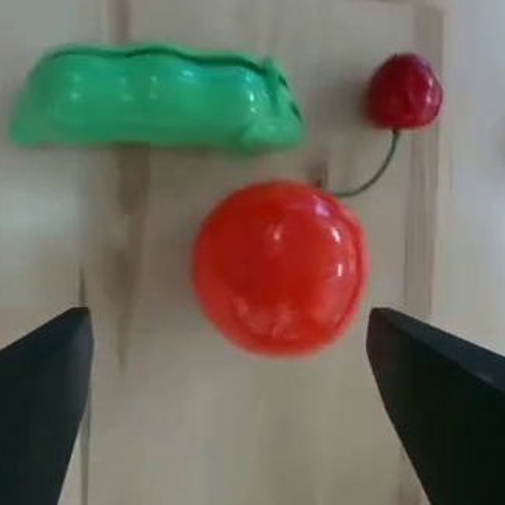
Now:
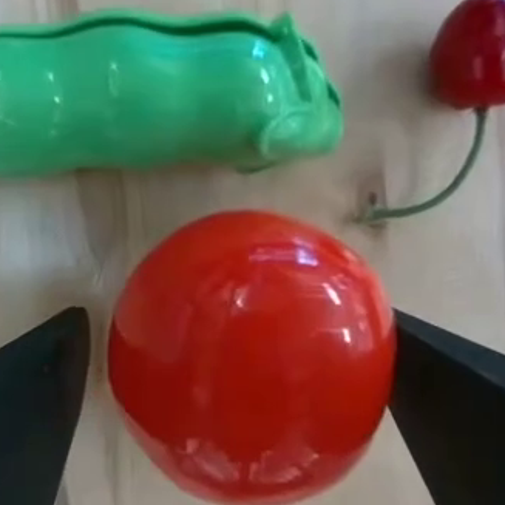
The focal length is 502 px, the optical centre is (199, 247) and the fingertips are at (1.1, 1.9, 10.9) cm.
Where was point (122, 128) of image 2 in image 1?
[158, 121]
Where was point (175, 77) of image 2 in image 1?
[194, 91]
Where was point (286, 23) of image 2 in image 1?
[269, 62]
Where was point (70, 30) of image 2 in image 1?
[131, 53]
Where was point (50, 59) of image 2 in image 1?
[117, 72]
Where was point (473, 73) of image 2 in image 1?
[391, 107]
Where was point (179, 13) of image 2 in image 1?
[199, 46]
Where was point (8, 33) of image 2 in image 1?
[91, 51]
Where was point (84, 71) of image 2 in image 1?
[137, 82]
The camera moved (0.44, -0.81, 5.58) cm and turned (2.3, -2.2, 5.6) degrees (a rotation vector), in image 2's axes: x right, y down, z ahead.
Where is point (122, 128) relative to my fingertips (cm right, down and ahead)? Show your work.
In image 1: (158, 121)
Lens distortion: small
Without the rotation = (158, 121) rotated by (-2.3, 2.2, -5.6) degrees = (167, 146)
Shift in x = 167 - 122 = 45 px
Pixels from centre = 167 - 199 = -32 px
Depth = (focal length * move right - pixels from centre * move ahead) / shift = (502 * 0.44 - (-32) * 5.58) / 45 = (220.88 - (-178.56)) / 45 = 399.44 / 45 = 8.9 cm
Right of the camera = (x - centre x) * depth / focal length = (122 - 199) * 8.9 / 502 = -1.4 cm
Down from the camera = (y - centre y) * depth / focal length = (128 - 247) * 8.9 / 502 = -2.1 cm
From the fingertips = (right, down, depth) - fingertips = (-1.4, -2.1, 8.9) - (1.1, 1.9, 10.9) = (-2.5, -4.0, -2.0) cm
Between the fingers? no
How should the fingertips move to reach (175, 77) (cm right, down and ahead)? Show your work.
In image 1: (194, 91)
Lens distortion: small
Without the rotation = (194, 91) rotated by (-2.3, 2.2, -5.6) degrees = (199, 113)
Shift in y = 113 - 77 = 36 px
Pixels from centre = 113 - 247 = -134 px
Depth = (focal length * move down - pixels from centre * move ahead) / shift = (502 * (-0.81) - (-134) * 5.58) / 36 = (-406.62 - (-747.72)) / 36 = 341.1 / 36 = 9.5 cm
Right of the camera = (x - centre x) * depth / focal length = (175 - 199) * 9.5 / 502 = -0.5 cm
Down from the camera = (y - centre y) * depth / focal length = (77 - 247) * 9.5 / 502 = -3.2 cm
From the fingertips = (right, down, depth) - fingertips = (-0.5, -3.2, 9.5) - (1.1, 1.9, 10.9) = (-1.6, -5.1, -1.4) cm
Between the fingers? no
